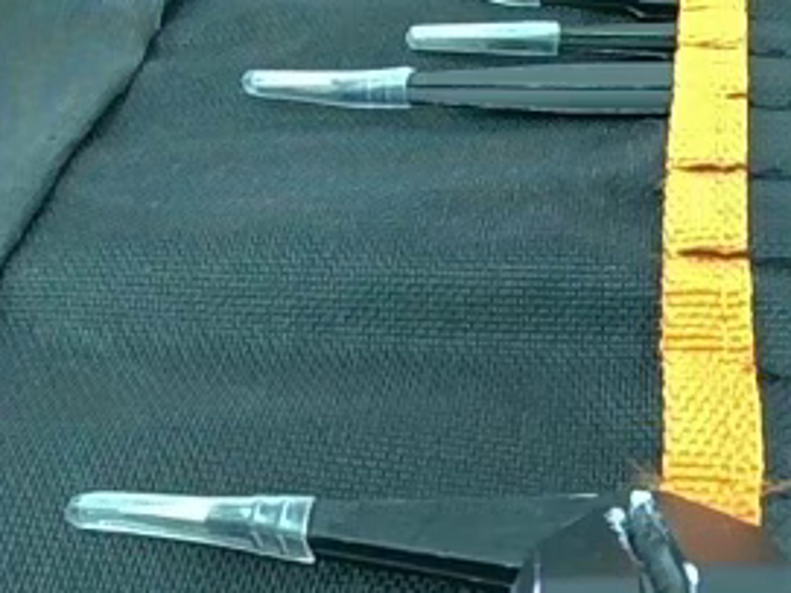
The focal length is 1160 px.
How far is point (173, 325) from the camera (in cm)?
13.0
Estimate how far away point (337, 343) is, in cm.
12.7
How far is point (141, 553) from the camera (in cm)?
11.2
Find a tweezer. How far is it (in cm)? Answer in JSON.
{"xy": [576, 89], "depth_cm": 15.2}
